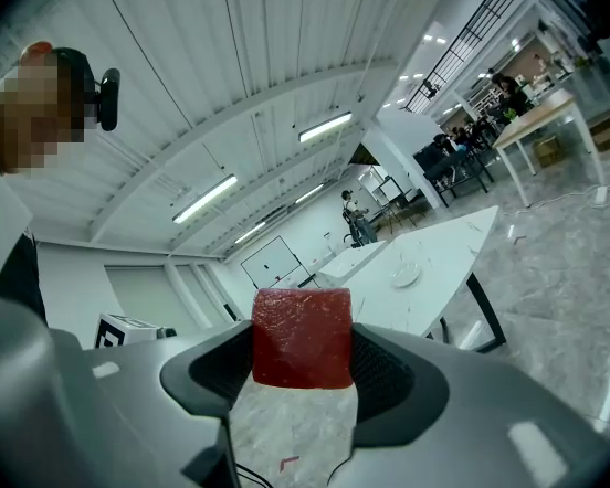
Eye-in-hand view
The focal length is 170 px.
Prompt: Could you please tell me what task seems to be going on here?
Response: A gripper is holding a red block-like object in a large indoor workspace.

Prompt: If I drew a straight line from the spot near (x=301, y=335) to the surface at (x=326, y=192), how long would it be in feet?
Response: 17.1

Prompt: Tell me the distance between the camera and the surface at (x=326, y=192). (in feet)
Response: 16.4

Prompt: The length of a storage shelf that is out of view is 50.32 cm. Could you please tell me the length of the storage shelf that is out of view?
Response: 50.32 cm

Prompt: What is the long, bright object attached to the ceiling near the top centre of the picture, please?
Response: It is a ceiling light.

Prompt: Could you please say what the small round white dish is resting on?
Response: The small round white dish is resting on a white table.

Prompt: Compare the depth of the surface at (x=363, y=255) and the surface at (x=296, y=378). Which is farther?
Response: surface at (x=363, y=255)

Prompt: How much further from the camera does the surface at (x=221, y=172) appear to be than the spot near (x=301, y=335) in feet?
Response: 8.0

